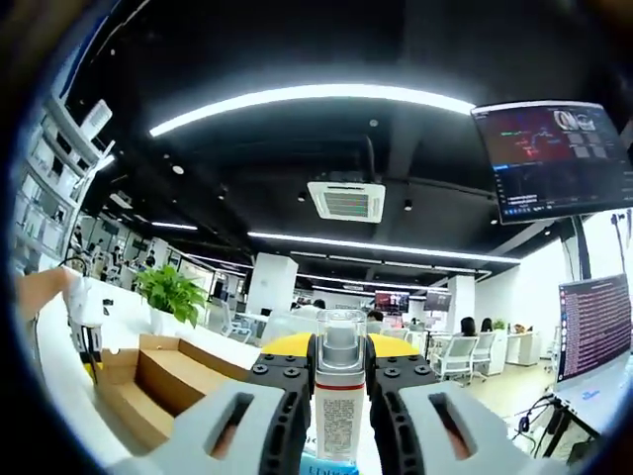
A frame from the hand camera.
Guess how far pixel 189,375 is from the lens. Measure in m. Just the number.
0.28
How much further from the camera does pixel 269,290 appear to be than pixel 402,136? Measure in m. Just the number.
2.78
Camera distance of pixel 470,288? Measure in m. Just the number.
4.71
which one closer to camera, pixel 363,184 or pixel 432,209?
pixel 363,184
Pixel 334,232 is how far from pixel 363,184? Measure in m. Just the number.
1.76
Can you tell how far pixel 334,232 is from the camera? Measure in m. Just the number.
3.98
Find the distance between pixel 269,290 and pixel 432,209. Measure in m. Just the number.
3.91
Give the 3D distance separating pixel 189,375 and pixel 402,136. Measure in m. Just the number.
2.41
